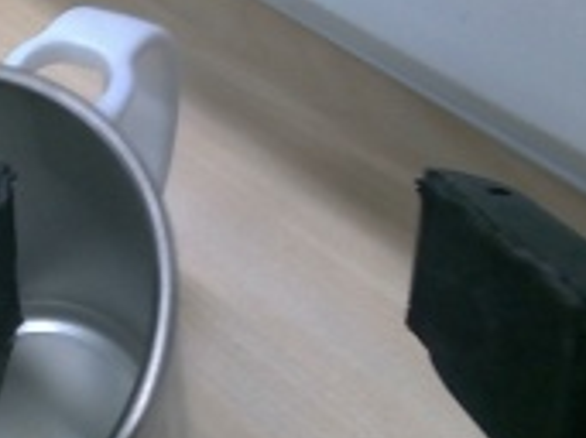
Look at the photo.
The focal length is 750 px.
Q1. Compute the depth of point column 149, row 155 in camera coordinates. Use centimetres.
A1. Approximately 18.0 centimeters

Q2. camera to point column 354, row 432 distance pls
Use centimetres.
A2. Approximately 19.5 centimeters

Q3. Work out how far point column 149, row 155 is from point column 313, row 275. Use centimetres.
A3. Approximately 6.2 centimeters

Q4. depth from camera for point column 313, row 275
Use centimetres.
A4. Approximately 21.5 centimeters

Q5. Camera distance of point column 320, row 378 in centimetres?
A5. Approximately 20.1 centimeters

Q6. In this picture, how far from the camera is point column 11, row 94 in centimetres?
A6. Approximately 12.7 centimeters

